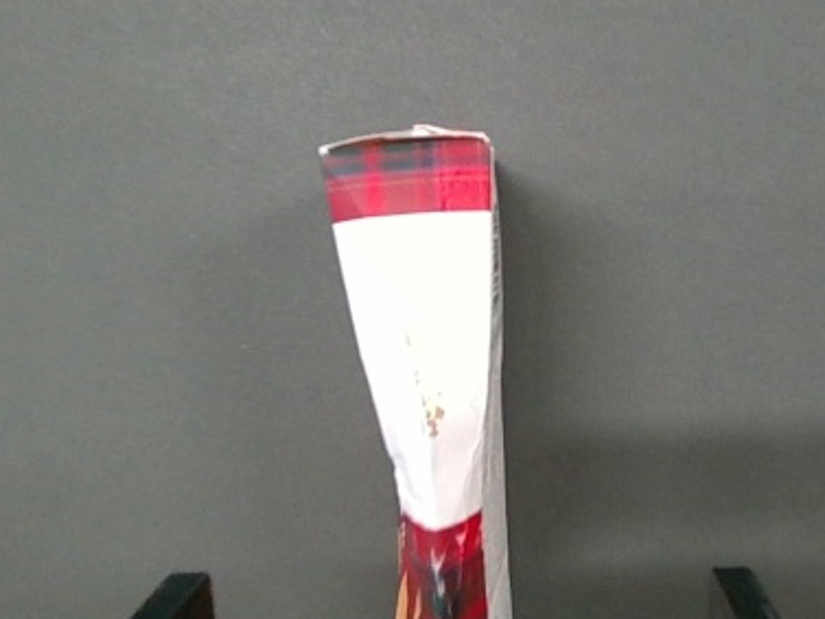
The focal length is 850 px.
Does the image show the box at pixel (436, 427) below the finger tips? no
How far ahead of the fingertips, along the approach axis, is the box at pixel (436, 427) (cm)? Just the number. 3.5
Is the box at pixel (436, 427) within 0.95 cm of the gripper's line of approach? no
